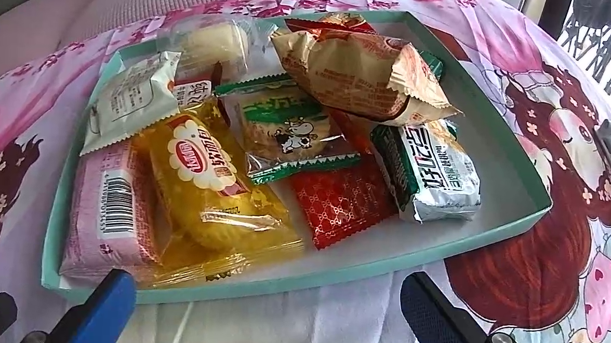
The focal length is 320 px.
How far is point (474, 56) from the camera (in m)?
0.260
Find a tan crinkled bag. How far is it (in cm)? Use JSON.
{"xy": [359, 72], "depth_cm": 14.2}
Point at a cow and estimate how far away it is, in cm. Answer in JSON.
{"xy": [286, 129], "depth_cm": 16.9}
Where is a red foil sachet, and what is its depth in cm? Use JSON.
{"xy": [338, 202], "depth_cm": 17.0}
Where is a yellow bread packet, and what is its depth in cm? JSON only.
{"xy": [218, 187], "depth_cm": 14.7}
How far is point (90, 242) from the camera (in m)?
0.145
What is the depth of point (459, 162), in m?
0.154
